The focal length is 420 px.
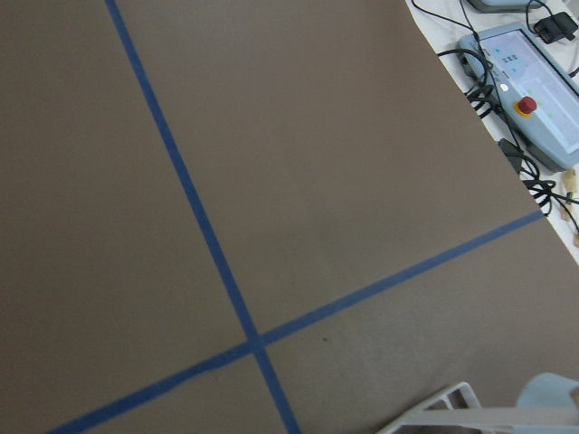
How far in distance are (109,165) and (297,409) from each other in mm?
253

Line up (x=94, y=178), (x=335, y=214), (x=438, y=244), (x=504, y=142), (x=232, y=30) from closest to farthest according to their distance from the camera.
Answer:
(x=94, y=178)
(x=335, y=214)
(x=438, y=244)
(x=232, y=30)
(x=504, y=142)

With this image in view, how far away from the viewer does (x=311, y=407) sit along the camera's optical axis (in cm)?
32.9

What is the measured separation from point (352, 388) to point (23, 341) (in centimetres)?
24.8

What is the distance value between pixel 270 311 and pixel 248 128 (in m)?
0.184

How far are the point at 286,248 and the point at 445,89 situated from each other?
335 millimetres

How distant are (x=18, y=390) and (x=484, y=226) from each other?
1.499ft

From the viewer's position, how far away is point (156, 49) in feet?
1.395

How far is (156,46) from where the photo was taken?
1.399 ft

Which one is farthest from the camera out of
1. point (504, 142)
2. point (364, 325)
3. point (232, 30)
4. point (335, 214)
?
point (504, 142)

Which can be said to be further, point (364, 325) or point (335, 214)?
point (335, 214)

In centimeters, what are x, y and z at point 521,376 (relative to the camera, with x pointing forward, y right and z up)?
(40.5, 22.4, -15.6)

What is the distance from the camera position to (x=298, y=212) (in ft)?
1.315

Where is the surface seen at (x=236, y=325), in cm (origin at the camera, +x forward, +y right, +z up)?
(33.7, -4.3, -8.8)

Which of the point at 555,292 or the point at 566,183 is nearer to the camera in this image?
the point at 555,292

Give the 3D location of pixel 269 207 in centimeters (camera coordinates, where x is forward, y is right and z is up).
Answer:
(39.2, -2.0, 0.8)

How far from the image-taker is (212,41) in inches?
17.89

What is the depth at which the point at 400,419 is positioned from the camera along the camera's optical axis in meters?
0.344

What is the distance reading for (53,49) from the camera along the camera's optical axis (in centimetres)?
38.6

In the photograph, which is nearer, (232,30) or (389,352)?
(389,352)

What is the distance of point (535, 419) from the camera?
0.234 m

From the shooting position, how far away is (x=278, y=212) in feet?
1.289
